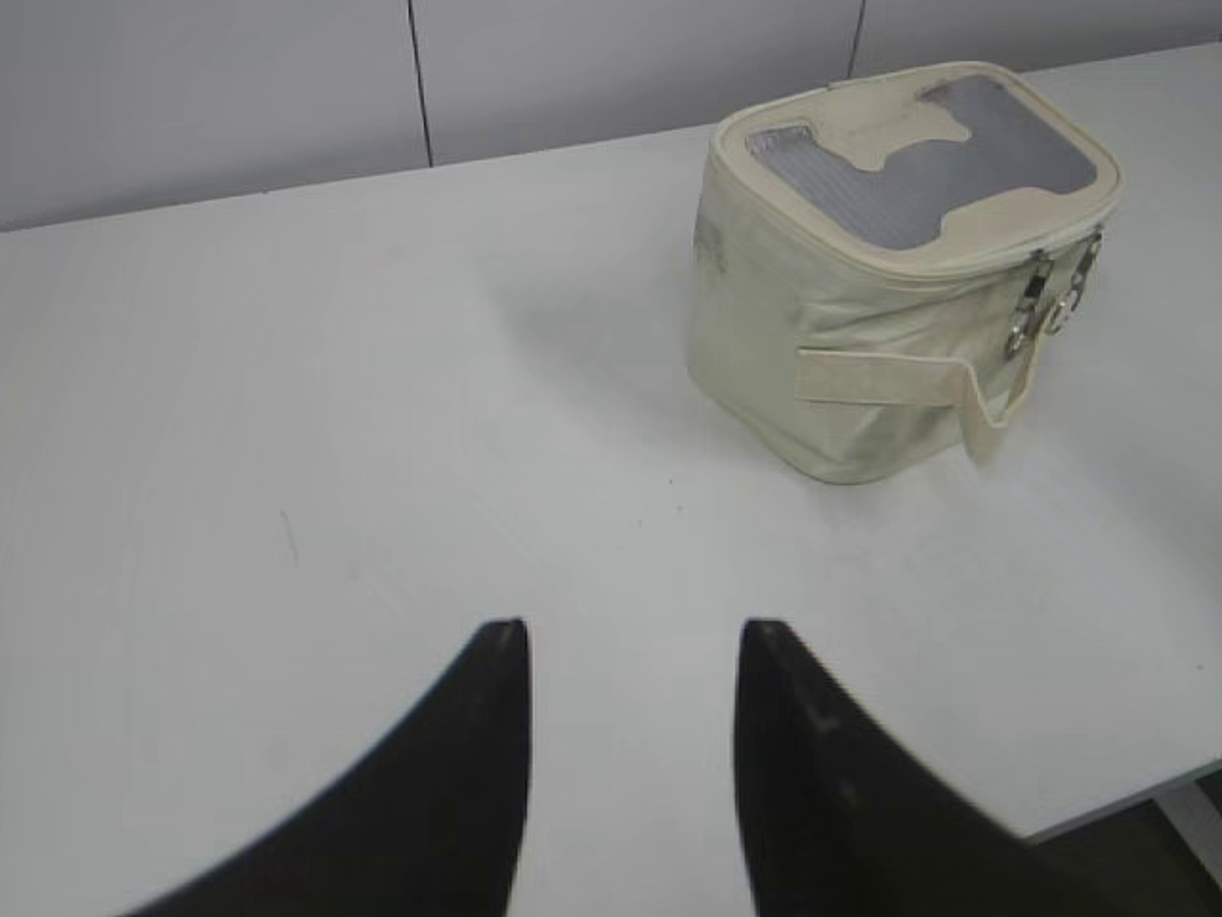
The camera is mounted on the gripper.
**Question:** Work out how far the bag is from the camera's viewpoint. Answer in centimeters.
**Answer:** 38.1 centimetres

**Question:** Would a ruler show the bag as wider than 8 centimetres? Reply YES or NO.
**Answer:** YES

